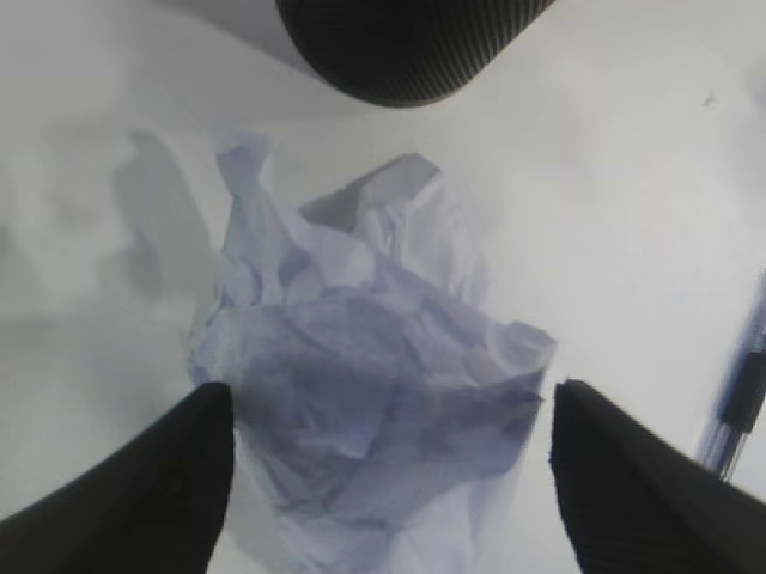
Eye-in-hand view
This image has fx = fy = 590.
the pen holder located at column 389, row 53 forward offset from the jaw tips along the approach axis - 3 in
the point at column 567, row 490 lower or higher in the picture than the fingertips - lower
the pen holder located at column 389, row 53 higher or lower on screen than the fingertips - higher
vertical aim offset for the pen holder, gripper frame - up: 3 in
